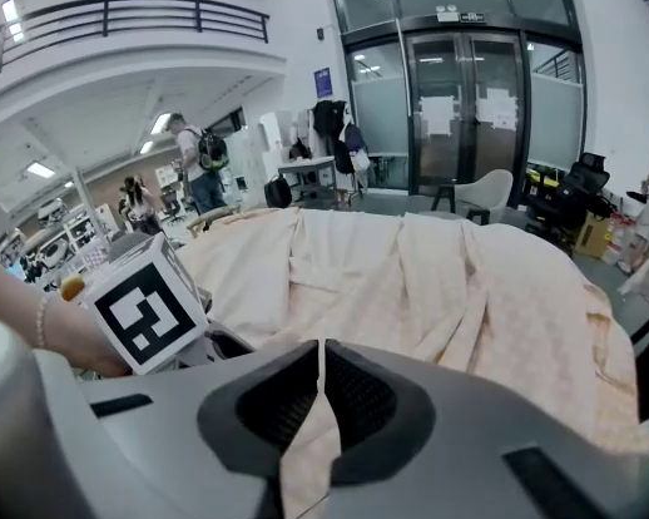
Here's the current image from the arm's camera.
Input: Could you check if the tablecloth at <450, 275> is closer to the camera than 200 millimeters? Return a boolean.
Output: false
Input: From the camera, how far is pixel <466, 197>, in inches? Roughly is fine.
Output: 43 inches
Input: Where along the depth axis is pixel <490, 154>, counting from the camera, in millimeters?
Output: 1916 millimeters
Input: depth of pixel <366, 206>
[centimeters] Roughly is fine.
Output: 268 centimeters
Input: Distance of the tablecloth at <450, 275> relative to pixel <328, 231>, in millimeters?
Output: 328 millimeters
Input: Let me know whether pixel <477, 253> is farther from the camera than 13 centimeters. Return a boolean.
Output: true
